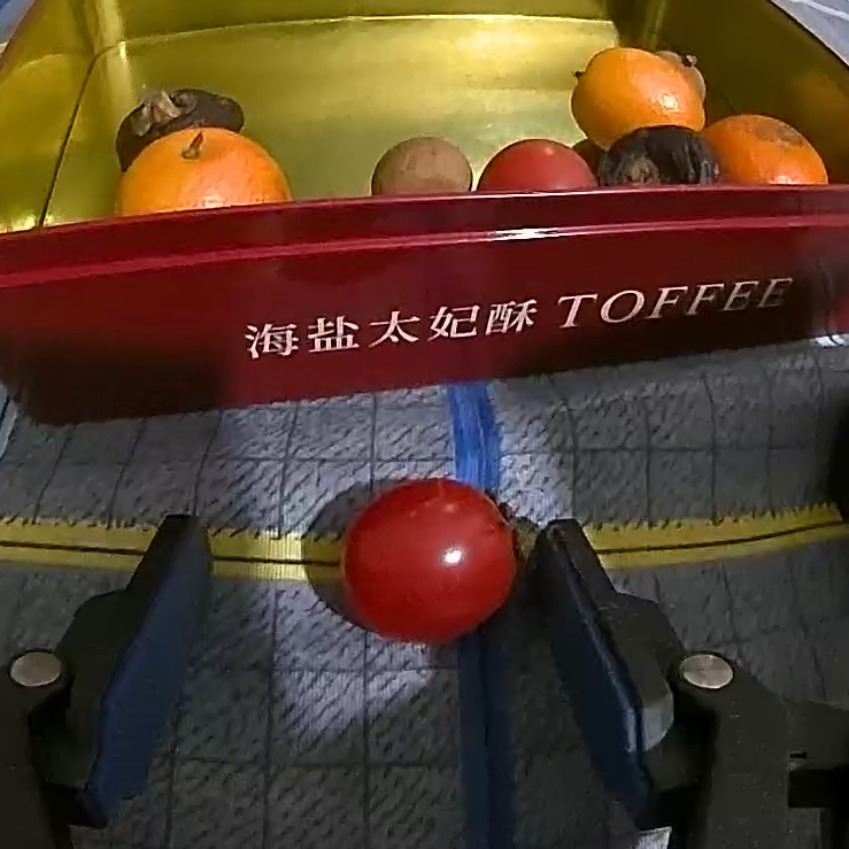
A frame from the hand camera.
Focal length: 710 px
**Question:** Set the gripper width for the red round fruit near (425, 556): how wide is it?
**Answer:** Approximately 2.8 cm

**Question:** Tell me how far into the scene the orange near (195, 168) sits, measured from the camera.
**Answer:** Approximately 14.6 cm

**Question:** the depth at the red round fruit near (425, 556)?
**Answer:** Approximately 10.4 cm

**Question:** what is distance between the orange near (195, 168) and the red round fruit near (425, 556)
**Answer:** Approximately 9.4 cm

